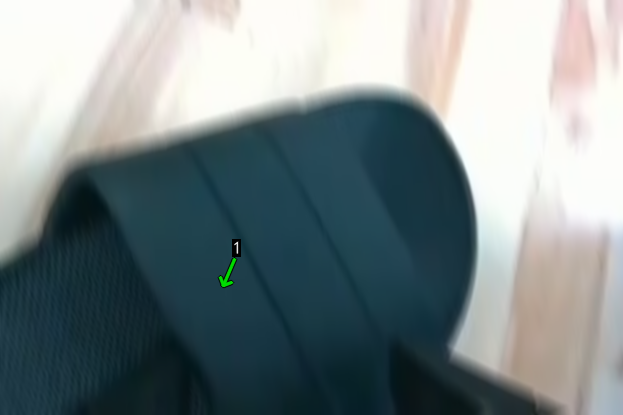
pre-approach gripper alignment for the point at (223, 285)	Left: 0.7 inches, up: 0.6 inches.
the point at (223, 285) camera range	4.2 inches.
